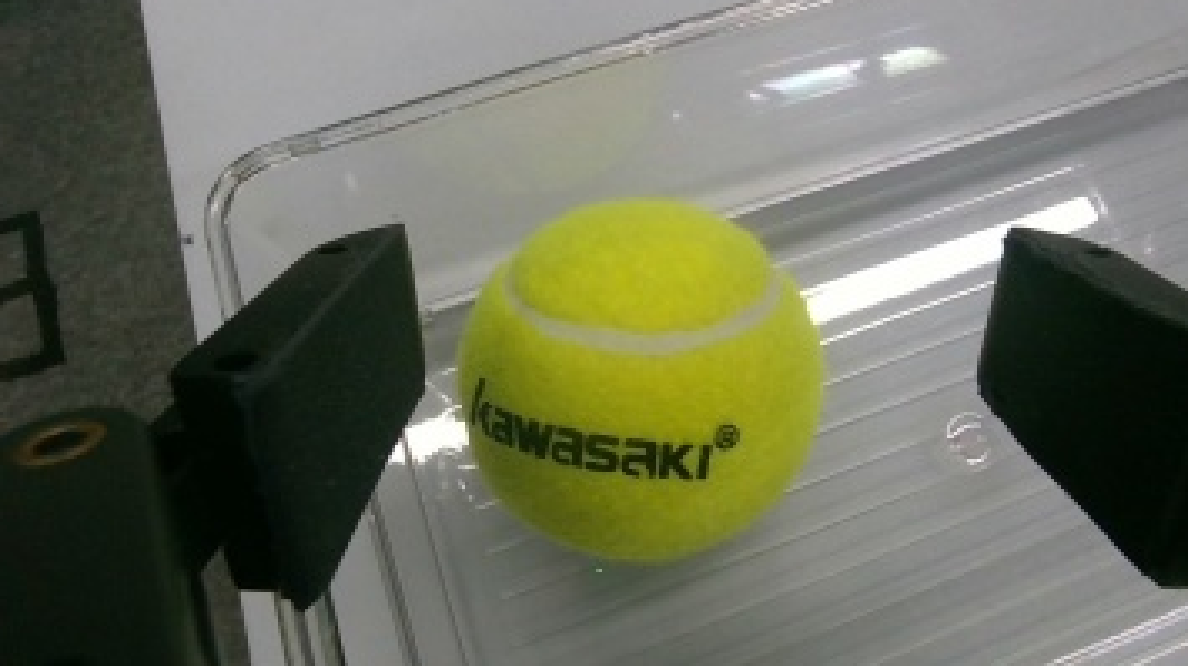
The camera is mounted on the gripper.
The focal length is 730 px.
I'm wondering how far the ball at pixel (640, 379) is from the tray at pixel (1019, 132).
~14.9 cm
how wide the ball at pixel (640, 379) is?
That'd be about 6.3 cm.
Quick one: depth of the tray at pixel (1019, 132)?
About 20.0 cm from the camera.
